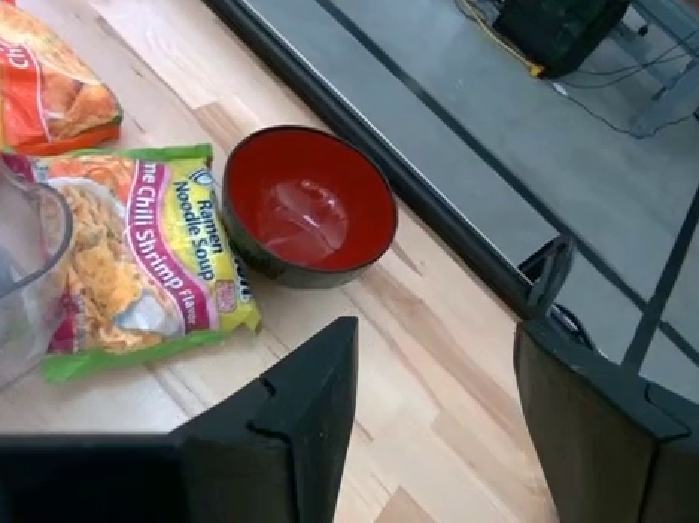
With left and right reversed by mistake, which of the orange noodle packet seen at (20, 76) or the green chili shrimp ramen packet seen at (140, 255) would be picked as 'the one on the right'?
The orange noodle packet.
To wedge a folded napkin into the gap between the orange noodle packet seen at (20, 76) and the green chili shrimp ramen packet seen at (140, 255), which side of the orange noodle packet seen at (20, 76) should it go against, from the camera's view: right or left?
Right.
